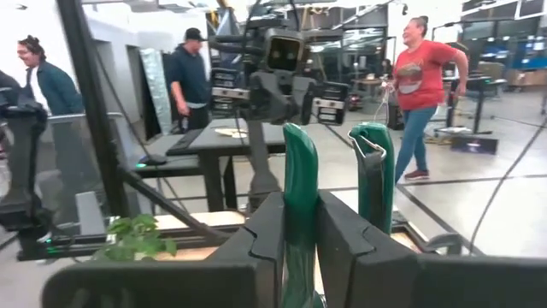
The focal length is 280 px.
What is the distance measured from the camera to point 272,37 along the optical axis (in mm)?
362

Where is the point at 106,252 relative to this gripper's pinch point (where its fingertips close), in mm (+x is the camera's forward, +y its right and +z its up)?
(449, -345, -179)

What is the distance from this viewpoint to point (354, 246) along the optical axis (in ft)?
0.21

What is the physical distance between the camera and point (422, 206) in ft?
8.32

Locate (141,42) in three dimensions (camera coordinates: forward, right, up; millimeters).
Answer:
(5632, -2657, 2324)

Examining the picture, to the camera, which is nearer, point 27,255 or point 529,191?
point 27,255

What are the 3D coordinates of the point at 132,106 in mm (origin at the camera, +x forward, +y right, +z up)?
(5427, -2723, 969)

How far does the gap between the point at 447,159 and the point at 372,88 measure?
2.74 m

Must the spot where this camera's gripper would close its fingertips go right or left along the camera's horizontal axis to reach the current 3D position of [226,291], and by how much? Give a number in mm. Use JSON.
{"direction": "left", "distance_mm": 16}

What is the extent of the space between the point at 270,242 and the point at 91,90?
0.66m

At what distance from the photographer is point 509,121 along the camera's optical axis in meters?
5.10

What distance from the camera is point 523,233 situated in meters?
2.09

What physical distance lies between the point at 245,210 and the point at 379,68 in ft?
19.01

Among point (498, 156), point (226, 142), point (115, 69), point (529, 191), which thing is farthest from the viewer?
point (115, 69)

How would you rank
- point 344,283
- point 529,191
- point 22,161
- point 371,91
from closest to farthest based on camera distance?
point 344,283, point 22,161, point 529,191, point 371,91

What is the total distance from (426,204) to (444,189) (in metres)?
0.45

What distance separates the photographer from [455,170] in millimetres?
3253

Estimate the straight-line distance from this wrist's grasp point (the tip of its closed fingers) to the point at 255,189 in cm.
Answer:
56.8

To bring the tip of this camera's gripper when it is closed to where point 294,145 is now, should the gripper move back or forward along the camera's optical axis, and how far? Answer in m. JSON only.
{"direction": "back", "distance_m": 0.019}

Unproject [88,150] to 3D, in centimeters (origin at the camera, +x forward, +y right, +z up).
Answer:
(117.2, -78.0, 2.3)

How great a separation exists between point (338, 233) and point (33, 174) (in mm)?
886

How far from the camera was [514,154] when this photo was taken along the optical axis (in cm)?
362.7

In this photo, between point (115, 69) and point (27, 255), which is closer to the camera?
point (27, 255)

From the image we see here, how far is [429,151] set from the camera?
3969mm

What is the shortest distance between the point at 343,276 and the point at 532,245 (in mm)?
2699

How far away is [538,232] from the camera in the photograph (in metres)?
2.08

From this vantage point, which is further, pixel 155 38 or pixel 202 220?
pixel 155 38
